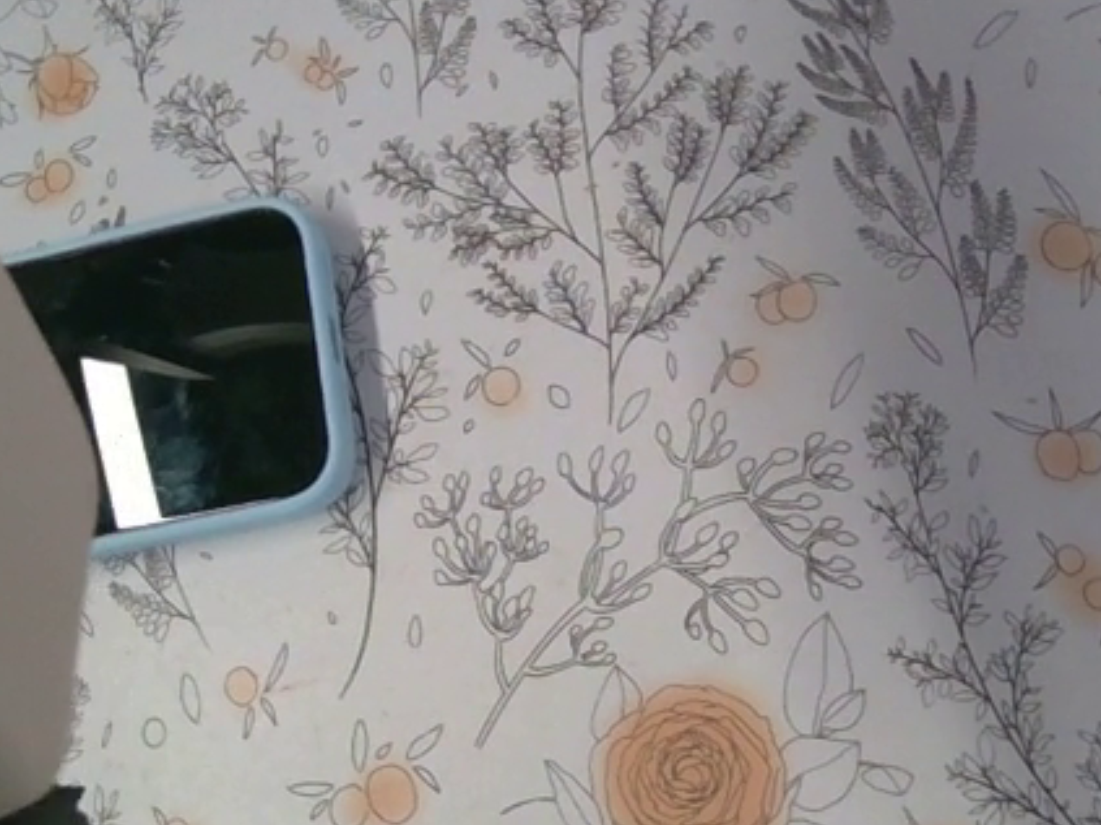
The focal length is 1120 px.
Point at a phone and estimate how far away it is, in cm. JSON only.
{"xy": [183, 311], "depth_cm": 26.1}
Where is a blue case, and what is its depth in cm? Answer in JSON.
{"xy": [238, 519], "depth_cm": 25.1}
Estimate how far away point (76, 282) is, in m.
0.265
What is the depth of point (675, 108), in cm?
26.5
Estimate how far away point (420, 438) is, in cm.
25.8
